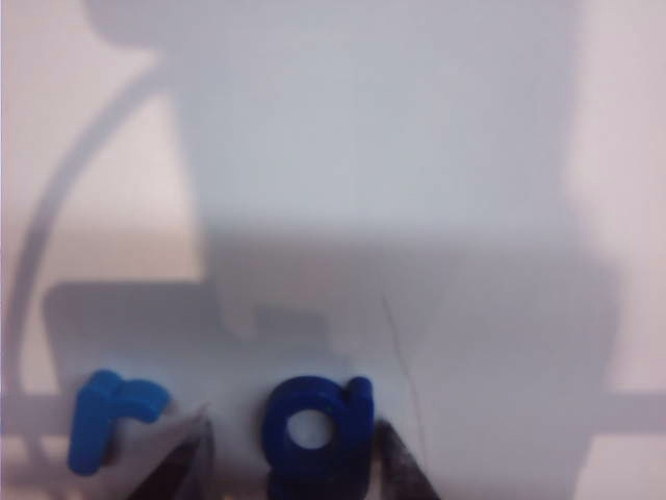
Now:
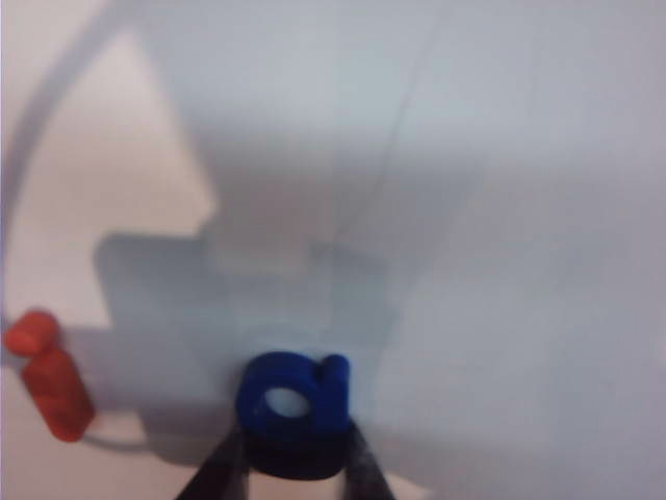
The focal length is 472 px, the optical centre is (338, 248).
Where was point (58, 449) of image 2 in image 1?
out of view
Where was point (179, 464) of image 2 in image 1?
out of view
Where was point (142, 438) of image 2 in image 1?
out of view
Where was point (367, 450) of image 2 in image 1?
on the gripper
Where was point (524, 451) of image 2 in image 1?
out of view
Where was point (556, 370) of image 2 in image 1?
out of view
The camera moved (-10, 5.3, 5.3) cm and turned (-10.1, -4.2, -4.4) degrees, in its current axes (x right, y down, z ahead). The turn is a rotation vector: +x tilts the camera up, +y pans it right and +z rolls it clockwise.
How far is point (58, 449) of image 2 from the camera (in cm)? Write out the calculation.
Match in image 1: out of view, so can't triangulate
Depth ≈ 11.6 cm
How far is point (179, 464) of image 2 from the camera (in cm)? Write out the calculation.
Match in image 1: out of view, so can't triangulate
Depth ≈ 11.5 cm
